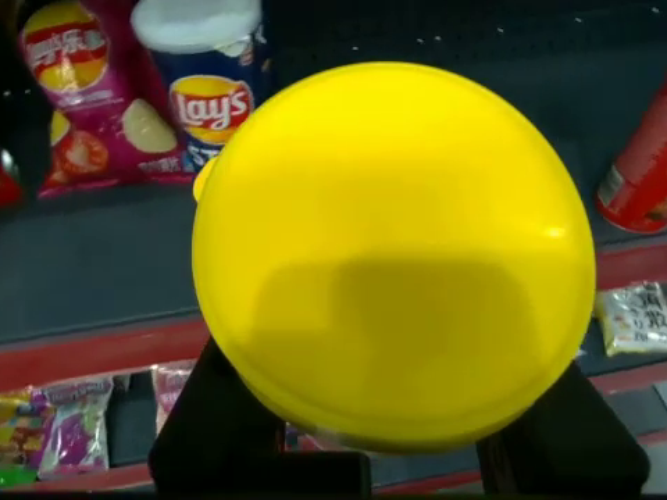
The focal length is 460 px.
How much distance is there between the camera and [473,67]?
55.4 cm

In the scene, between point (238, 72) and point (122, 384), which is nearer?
point (238, 72)

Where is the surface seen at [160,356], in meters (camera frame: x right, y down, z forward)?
(-0.141, 0.088, 0.378)

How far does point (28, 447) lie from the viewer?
0.70 metres

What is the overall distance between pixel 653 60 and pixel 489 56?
193 millimetres

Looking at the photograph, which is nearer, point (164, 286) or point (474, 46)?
point (164, 286)

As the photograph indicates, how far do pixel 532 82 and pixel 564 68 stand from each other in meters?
0.05

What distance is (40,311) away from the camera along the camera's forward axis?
382 millimetres

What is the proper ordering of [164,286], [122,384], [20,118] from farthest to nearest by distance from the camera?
[122,384], [20,118], [164,286]

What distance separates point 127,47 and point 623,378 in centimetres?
86.6

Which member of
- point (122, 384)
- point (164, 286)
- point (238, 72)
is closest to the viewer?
point (238, 72)

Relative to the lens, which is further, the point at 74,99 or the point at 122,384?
the point at 122,384

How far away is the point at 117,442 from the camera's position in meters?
0.71

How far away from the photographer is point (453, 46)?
1.811 feet

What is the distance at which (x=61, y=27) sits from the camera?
0.40 meters

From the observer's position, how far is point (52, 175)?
0.45m

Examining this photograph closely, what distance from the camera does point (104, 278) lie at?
0.40 metres

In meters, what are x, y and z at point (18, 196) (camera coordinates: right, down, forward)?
(-0.319, -0.054, 0.470)

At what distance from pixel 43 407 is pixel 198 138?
64.9 cm

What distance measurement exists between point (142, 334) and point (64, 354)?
6.6cm

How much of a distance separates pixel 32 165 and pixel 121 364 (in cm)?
26.0

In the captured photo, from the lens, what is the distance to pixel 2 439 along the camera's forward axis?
708 millimetres

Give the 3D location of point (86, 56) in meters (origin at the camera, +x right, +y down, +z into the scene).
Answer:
(-0.211, -0.167, 0.399)
